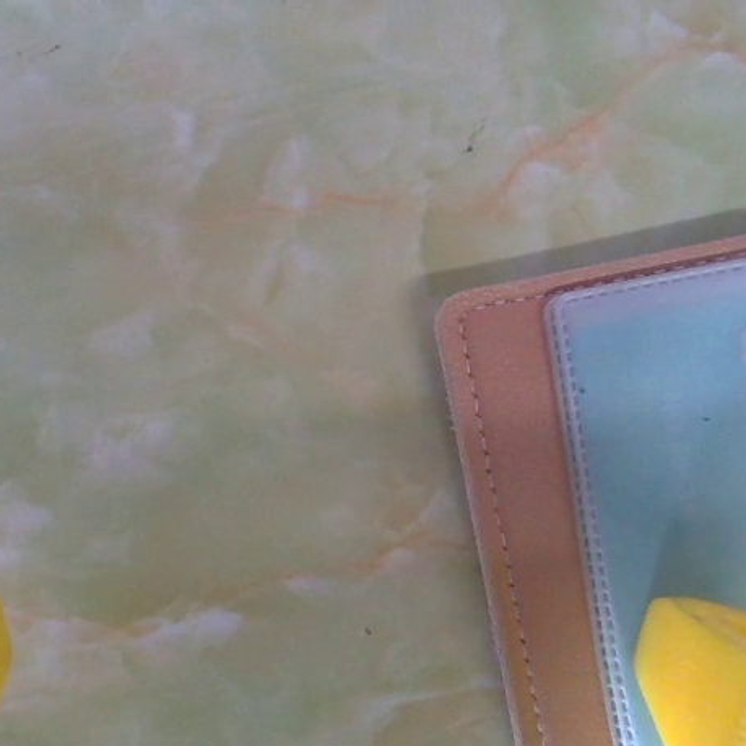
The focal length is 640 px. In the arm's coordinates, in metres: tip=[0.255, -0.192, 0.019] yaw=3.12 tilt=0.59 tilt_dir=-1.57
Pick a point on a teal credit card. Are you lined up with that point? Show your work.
Teal credit card: at (696, 373)
Spot straight below the gripper: (323, 578)
Offset right in the picture: about 0.056 m
Offset up in the picture: about 0.033 m
Picture right, in the arm's axes = (cos(yaw), sin(yaw)) = (cos(3.12), sin(3.12)) = (-1.000, 0.022)
Picture up, in the arm's axes = (-sin(yaw), cos(yaw)) = (-0.022, -1.000)
Move = offset right * picture right + offset up * picture up = 0.056 * (-1.000, 0.022) + 0.033 * (-0.022, -1.000) = (-0.057, -0.032) m
New position = tip + move = (0.255, -0.192) + (-0.057, -0.032) = (0.198, -0.224) m
Length of the move = sqrt((-0.057)^2 + (-0.032)^2) = 0.065 m
Lined up (within 0.02 m)? 0.065 >= 0.02, so no
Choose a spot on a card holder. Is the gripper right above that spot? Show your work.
Card holder: at (530, 389)
Spot straight below the gripper: (323, 578)
Offset right in the picture: about 0.032 m
Offset up in the picture: about 0.031 m
Picture right, in the arm's axes = (cos(yaw), sin(yaw)) = (cos(3.12), sin(3.12)) = (-1.000, 0.022)
Picture up, in the arm's axes = (-sin(yaw), cos(yaw)) = (-0.022, -1.000)
Move = offset right * picture right + offset up * picture up = 0.032 * (-1.000, 0.022) + 0.031 * (-0.022, -1.000) = (-0.033, -0.030) m
New position = tip + move = (0.255, -0.192) + (-0.033, -0.030) = (0.222, -0.222) m
Length of the move = sqrt((-0.033)^2 + (-0.030)^2) = 0.045 m
Lined up (within 0.02 m)? 0.045 >= 0.02, so no
